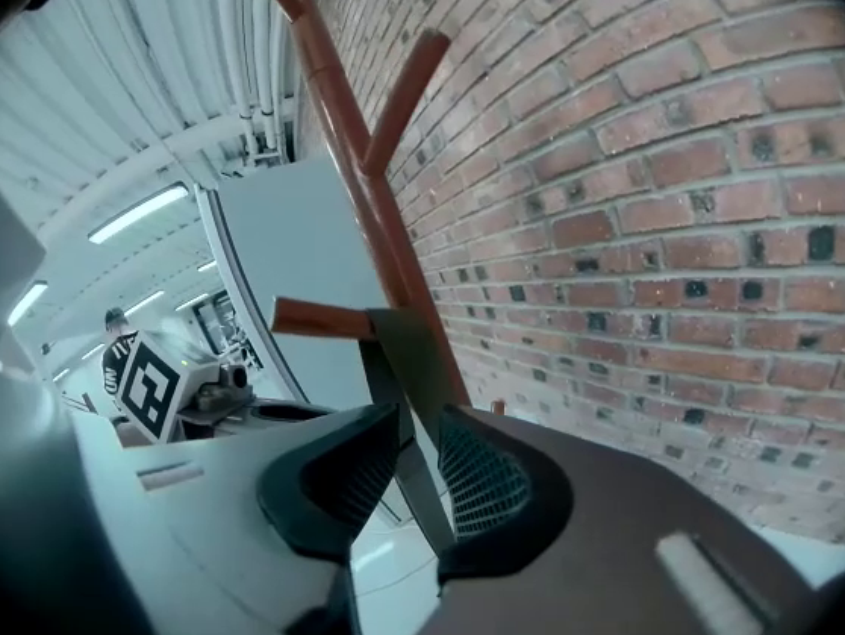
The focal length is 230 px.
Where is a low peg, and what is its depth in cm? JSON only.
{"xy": [320, 320], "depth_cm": 10.7}
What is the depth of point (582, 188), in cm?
29.3
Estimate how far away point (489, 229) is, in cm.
49.4
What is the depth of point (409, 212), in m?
0.737
